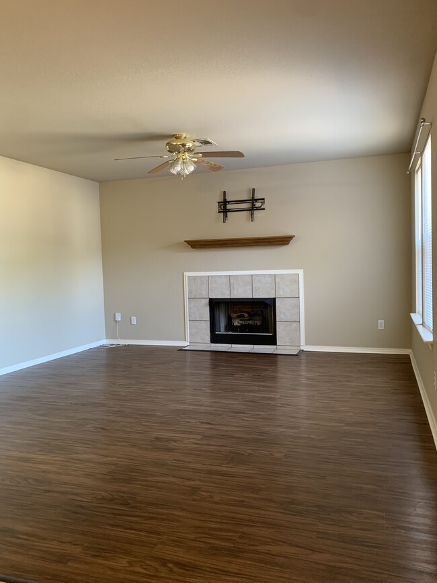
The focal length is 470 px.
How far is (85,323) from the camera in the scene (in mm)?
7051

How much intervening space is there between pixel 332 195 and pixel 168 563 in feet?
17.3

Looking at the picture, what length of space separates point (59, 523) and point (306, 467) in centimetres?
137

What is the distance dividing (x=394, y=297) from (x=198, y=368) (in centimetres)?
269

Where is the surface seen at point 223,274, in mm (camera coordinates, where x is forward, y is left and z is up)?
(6855, -73, 244)

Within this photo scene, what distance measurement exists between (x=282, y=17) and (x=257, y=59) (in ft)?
1.73

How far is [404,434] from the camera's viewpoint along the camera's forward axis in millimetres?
3250

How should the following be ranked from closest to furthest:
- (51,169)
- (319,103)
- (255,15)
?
1. (255,15)
2. (319,103)
3. (51,169)

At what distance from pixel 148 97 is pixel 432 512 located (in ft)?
11.0

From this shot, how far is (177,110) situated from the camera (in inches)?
160

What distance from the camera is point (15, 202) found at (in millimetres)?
5711

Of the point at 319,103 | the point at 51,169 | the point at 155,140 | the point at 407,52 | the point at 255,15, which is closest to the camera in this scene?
the point at 255,15

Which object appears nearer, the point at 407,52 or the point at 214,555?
the point at 214,555

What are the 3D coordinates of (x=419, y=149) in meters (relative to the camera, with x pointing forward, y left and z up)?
(4.21, -1.80, 1.27)

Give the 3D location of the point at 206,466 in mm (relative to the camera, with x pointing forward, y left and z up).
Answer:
(2828, 70, -1047)

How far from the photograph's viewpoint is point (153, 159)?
19.0 ft

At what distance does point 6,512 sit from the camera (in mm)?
2348

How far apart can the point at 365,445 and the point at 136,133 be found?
350cm

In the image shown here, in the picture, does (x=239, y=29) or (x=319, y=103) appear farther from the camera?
(x=319, y=103)

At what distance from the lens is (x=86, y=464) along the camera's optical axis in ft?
9.56

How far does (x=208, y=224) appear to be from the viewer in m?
6.90

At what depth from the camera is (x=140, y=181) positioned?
282 inches
